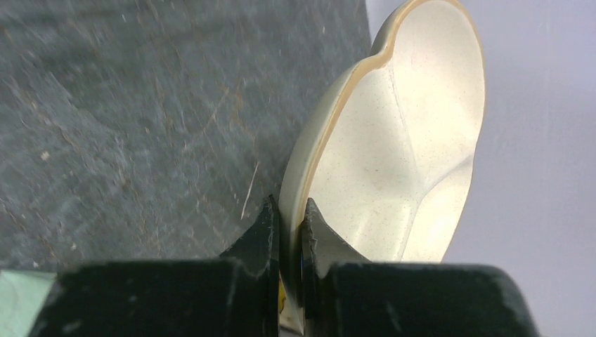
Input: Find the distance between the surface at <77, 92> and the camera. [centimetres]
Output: 23.3 centimetres
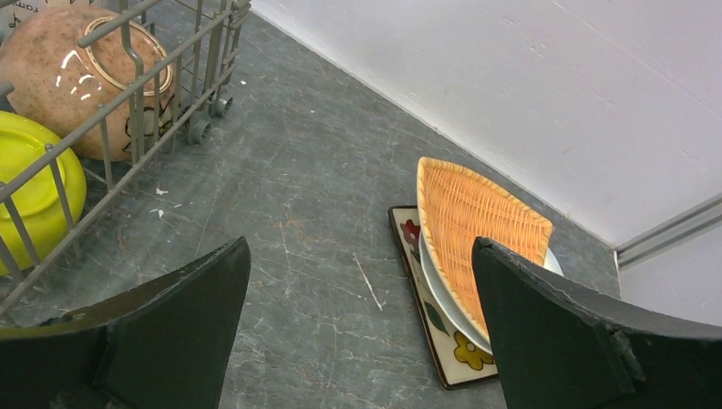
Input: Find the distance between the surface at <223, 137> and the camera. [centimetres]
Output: 46.0 centimetres
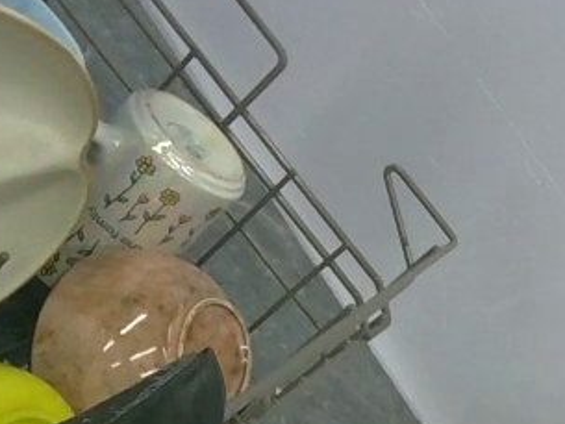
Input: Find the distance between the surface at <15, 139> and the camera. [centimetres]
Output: 38.3 centimetres
